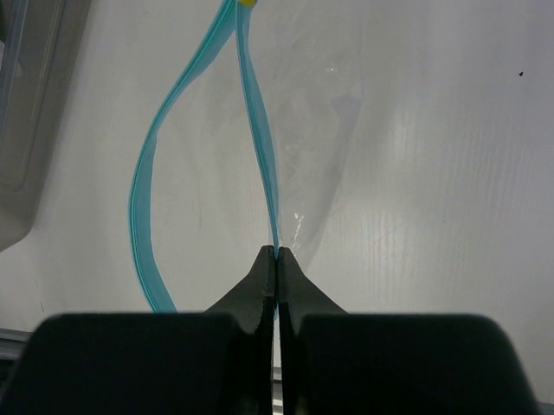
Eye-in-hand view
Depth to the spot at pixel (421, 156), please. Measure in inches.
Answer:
10.4
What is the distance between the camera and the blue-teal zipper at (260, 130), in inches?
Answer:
11.4
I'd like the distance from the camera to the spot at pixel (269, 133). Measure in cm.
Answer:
29.0
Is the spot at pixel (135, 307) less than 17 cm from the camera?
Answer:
No.
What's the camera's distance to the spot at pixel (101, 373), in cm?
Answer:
3.1
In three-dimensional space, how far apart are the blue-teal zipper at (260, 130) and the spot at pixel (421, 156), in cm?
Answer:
13.3
